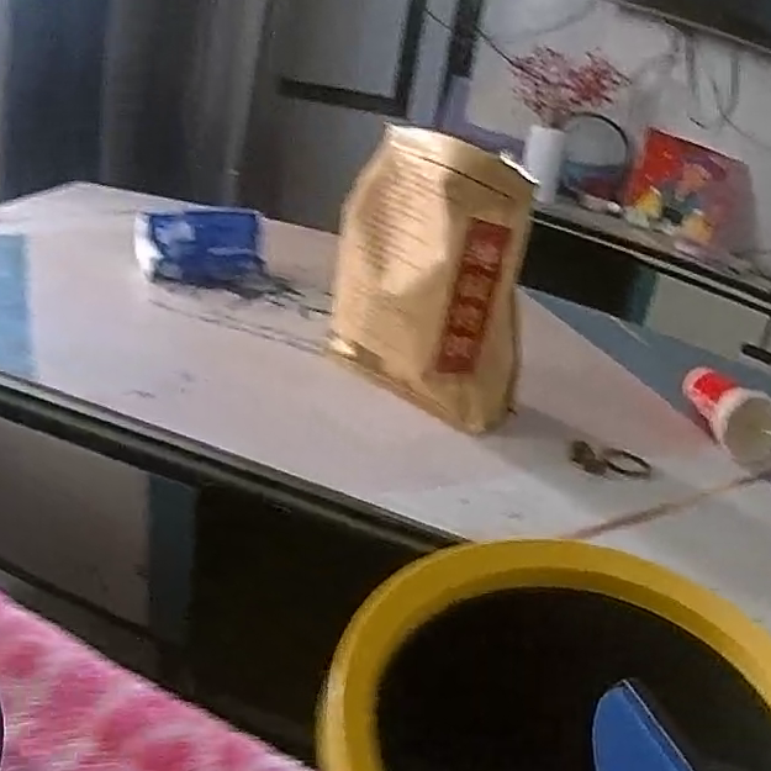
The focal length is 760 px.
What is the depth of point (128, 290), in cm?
88.0
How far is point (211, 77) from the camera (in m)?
1.899
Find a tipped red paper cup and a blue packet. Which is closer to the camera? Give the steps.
Tipped red paper cup: at (732, 406), depth ≈ 71.9 cm
Blue packet: at (201, 246), depth ≈ 92.3 cm
Comparison: 71.9 < 92.3
Closer to the camera: tipped red paper cup
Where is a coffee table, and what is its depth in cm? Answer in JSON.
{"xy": [183, 400], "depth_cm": 67.4}
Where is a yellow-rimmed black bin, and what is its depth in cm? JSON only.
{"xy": [590, 560], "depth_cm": 40.7}
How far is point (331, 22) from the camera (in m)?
2.009
